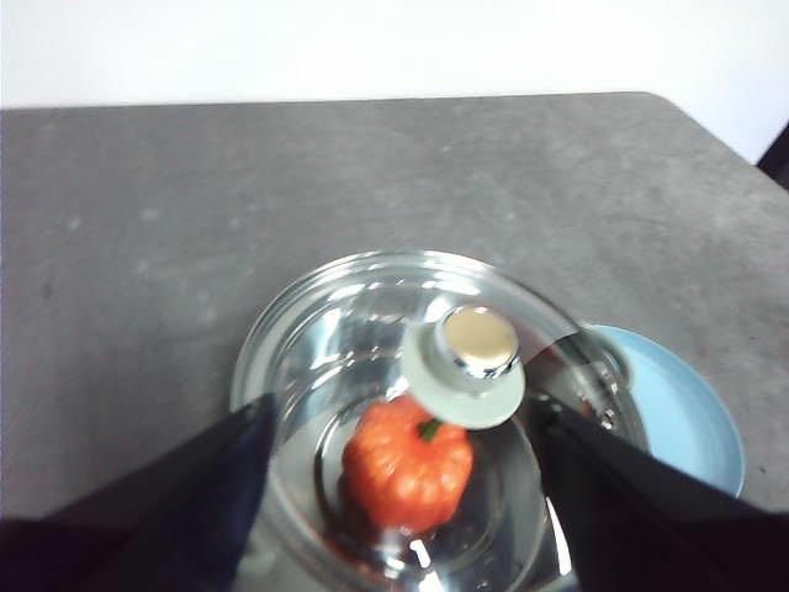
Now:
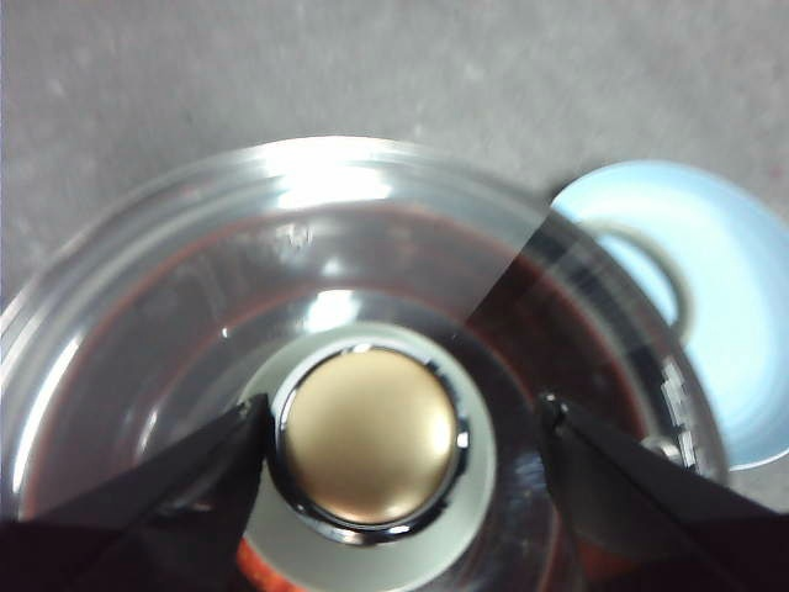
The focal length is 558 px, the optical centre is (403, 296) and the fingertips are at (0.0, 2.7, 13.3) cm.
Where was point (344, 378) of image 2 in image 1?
[470, 316]
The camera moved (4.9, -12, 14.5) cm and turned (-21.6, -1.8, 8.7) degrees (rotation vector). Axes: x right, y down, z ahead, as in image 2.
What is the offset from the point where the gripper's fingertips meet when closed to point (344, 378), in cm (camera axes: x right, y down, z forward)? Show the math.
Same point in image 1: (470, 316)
Lens distortion: small
Without the rotation = (470, 316) rotated by (21.6, 1.8, -8.7) degrees = (478, 85)
Parallax in y = 85 - 378 = -293 px
Pixels from centre = 85 - 296 = -211 px
Depth = (focal length · move down - pixels from centre · move ahead) / parallax = (558 · (-12) - (-211) · 14.5) / (-293) = (-6696 - (-3059.5)) / (-293) = -3636.5 / (-293) = 12.4 cm
Right of the camera = (x - centre x) · depth / focal length = (344 - 403) · 12.4 / 558 = -1.3 cm
Down from the camera = (y - centre y) · depth / focal length = (378 - 296) · 12.4 / 558 = 1.8 cm
Offset = (right, down, depth) - fingertips = (-1.3, 1.8, 12.4) - (0.0, 2.7, 13.3) = (-1.3, -0.9, -0.9) cm
Would closing now pinch that exact spot? maybe
